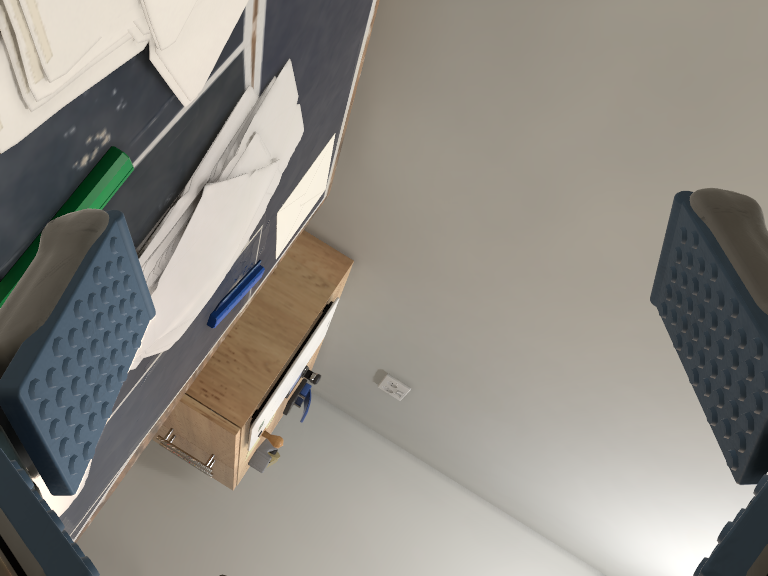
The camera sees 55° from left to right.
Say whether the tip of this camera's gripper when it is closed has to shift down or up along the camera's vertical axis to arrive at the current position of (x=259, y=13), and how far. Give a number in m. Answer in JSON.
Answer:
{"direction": "up", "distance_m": 0.219}

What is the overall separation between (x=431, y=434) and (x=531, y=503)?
432 mm

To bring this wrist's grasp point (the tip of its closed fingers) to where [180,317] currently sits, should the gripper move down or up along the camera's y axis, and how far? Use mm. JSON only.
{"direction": "down", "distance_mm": 41}

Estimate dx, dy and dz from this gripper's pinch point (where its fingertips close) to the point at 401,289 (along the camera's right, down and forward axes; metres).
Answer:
(0.038, 0.010, 1.564)

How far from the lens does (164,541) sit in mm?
2527

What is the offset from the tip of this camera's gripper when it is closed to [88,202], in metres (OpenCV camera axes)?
(-0.199, -0.050, 0.350)

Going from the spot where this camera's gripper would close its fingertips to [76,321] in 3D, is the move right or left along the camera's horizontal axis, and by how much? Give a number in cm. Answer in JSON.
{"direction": "left", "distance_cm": 5.0}

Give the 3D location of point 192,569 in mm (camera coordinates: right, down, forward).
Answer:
(-659, 969, 2512)

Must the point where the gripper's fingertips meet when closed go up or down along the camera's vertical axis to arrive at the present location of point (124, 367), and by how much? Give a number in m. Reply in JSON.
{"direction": "down", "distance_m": 0.021}

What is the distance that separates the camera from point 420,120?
3.845ft

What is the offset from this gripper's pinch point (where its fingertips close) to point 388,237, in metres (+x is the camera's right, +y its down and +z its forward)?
(0.007, -0.099, 1.397)

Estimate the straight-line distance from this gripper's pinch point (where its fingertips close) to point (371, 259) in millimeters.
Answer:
1520

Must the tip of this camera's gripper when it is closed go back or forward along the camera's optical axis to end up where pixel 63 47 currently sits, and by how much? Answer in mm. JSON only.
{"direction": "forward", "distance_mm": 216}

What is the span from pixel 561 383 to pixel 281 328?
0.65m

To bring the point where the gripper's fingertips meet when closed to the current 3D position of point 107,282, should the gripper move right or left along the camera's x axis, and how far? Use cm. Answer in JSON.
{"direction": "left", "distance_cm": 4.9}

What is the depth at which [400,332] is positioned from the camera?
75.08 inches

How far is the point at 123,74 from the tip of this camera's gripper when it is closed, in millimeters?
385

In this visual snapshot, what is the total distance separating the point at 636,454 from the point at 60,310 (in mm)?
1830

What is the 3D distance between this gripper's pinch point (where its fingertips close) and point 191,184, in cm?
55.5

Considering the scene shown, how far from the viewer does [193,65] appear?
0.53 meters
